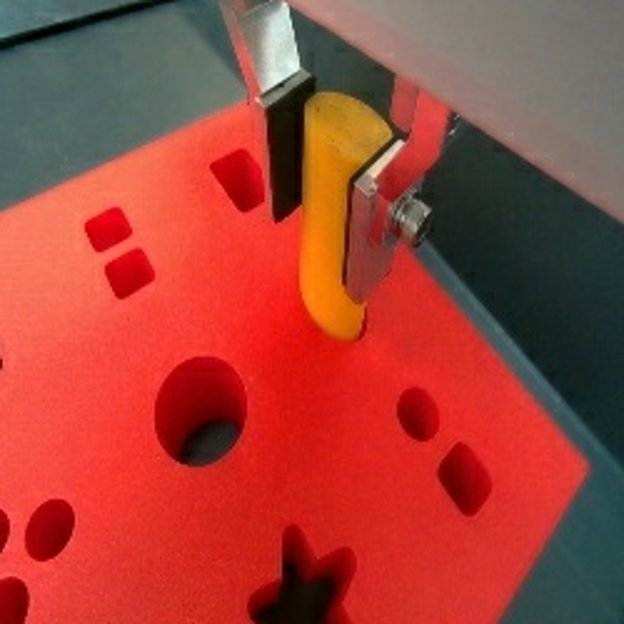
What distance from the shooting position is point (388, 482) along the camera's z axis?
0.483ft

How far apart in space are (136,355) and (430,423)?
125mm

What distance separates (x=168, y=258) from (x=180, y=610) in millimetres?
111

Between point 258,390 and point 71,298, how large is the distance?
88mm

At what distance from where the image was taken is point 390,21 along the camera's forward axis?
0.217 feet

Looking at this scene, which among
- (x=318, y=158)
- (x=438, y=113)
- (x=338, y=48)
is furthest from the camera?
(x=338, y=48)

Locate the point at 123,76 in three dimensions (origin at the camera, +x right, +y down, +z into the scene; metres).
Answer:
(-0.157, -0.148, 0.320)

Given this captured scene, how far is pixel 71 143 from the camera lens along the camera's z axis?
28.0 centimetres

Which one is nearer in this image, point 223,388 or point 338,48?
point 223,388

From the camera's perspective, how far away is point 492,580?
136 millimetres

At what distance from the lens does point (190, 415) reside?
18.4 centimetres

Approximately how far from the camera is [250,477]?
0.468 ft

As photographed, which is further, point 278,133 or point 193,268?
point 193,268

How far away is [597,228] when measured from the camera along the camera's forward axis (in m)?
0.197

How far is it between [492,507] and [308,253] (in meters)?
0.102

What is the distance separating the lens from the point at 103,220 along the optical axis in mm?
192

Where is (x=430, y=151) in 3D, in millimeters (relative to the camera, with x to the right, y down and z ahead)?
(30, -30, 98)

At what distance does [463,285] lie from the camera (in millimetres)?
257

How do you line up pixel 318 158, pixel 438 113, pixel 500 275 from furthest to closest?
pixel 500 275, pixel 318 158, pixel 438 113

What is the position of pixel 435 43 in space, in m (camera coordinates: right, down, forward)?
(0.020, -0.032, 0.062)

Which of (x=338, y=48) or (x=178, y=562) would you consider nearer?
(x=178, y=562)

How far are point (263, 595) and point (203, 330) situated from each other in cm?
8.1

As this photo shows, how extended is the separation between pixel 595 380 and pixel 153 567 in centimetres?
22.6
